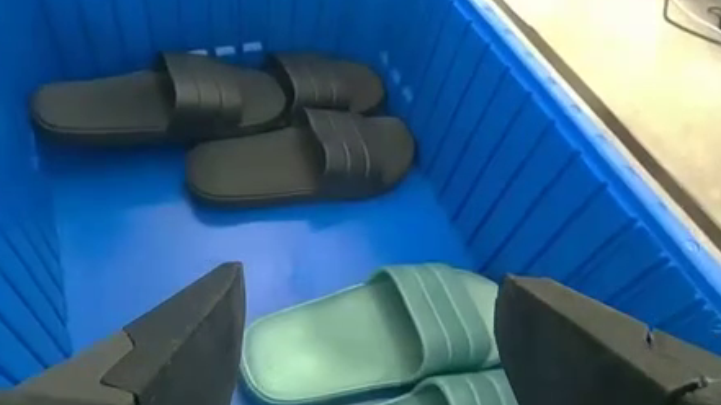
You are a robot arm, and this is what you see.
* **depth to the spot at pixel (278, 358):** 43.4 cm
* **which nearer the spot at pixel (53, 110) vs the spot at pixel (28, 324):** the spot at pixel (28, 324)
* **the spot at pixel (577, 211) vs the spot at pixel (62, 142) farther:** the spot at pixel (62, 142)
